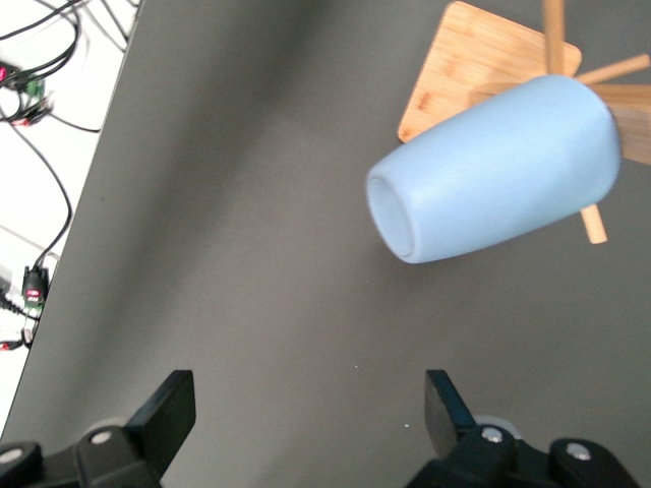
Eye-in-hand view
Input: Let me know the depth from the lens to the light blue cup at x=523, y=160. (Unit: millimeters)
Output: roughly 179 mm
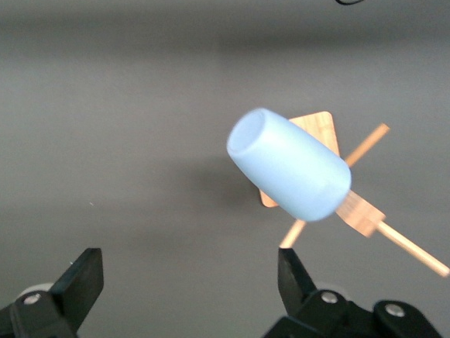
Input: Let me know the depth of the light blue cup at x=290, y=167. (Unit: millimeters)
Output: roughly 260 mm
